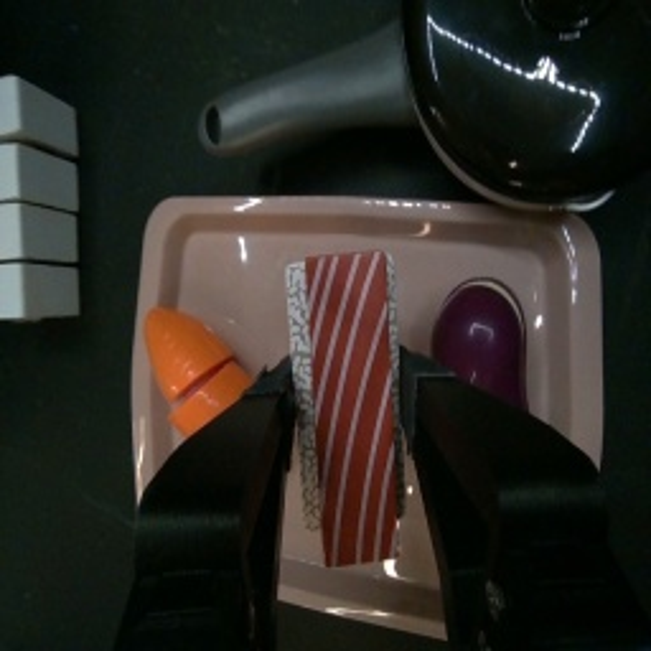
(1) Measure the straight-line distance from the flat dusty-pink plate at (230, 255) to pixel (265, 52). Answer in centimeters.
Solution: 8 cm.
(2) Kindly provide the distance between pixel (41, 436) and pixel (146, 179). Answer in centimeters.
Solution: 14 cm.
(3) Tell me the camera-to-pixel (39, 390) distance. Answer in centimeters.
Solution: 25 cm.
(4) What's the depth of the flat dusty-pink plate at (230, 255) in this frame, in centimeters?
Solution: 20 cm.
